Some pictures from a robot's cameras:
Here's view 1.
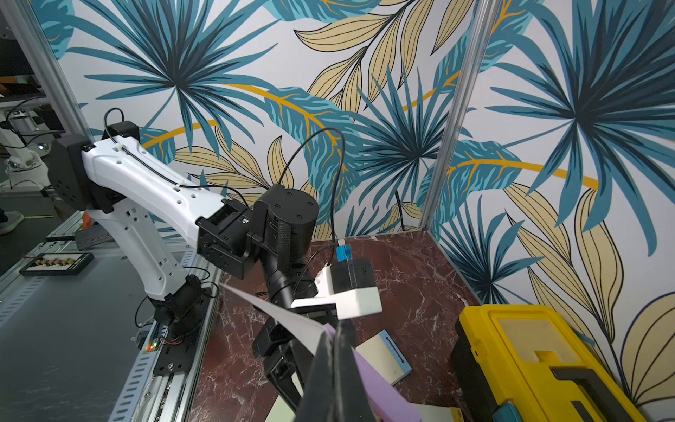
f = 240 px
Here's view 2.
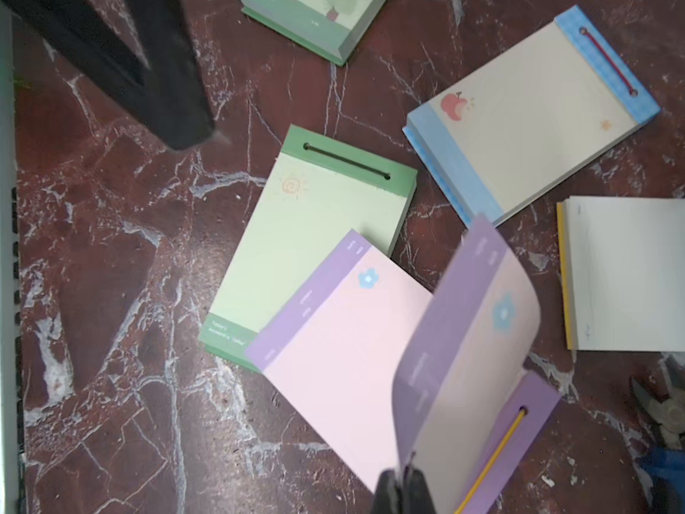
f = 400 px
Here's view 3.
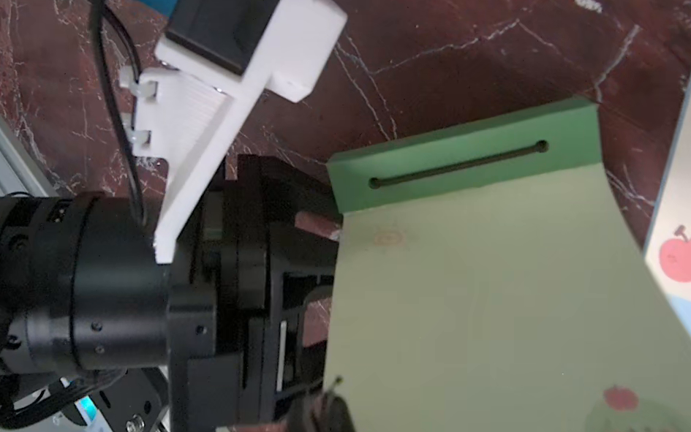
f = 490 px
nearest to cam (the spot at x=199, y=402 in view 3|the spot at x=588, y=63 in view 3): The spot at x=199, y=402 in view 3.
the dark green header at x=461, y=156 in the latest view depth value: 178 millimetres.
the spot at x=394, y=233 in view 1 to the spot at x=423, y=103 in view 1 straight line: 414 millimetres.
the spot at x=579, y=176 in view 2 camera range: 260 millimetres.
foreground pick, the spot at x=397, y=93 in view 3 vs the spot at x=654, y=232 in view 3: The spot at x=654, y=232 in view 3.
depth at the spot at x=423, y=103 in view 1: 696 millimetres.
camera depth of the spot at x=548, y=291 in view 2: 248 millimetres.
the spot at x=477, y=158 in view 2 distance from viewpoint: 258 millimetres.
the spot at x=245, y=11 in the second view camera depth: 323 millimetres.
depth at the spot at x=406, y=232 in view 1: 881 millimetres.
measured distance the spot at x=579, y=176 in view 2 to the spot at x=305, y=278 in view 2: 196 millimetres.
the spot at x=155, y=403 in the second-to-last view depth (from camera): 274 millimetres.
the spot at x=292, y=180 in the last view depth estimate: 198 millimetres.
